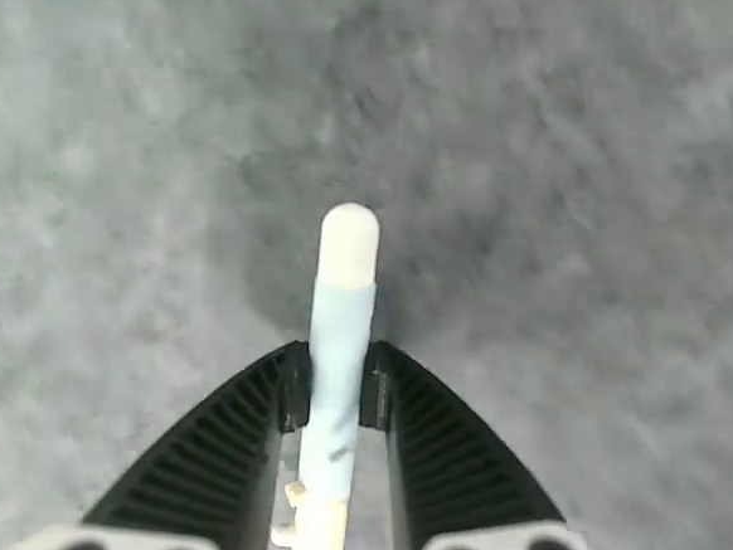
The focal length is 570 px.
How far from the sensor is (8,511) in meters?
0.153

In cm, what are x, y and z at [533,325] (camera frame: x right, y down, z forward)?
(3.6, 1.1, 12.1)

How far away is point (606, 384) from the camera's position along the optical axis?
4.93 inches

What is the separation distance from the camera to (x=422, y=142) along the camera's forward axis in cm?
11.0

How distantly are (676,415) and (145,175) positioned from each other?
12.6 centimetres

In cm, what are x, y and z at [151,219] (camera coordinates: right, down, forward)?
(-4.5, -1.2, 12.0)

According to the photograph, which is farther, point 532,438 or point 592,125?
point 532,438

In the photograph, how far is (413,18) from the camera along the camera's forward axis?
10.2cm

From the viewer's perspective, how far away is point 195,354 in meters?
0.131

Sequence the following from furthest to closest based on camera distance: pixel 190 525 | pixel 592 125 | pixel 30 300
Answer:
pixel 30 300
pixel 592 125
pixel 190 525

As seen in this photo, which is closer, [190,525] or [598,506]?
[190,525]

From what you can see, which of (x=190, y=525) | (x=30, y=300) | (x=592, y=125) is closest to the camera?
(x=190, y=525)

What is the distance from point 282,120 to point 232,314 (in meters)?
0.044

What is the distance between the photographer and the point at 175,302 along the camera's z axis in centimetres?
12.7

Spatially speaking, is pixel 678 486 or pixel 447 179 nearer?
pixel 447 179

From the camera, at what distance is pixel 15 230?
12.4cm

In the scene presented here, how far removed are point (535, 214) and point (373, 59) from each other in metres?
0.043

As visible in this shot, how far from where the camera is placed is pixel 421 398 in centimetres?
10.9

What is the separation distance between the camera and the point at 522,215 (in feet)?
0.371

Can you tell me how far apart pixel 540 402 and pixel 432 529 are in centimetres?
5.6

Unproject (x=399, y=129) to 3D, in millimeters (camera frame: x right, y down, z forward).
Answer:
(6, -28, 109)

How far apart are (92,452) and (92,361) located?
0.086ft

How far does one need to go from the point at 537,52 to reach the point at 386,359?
2.60 inches
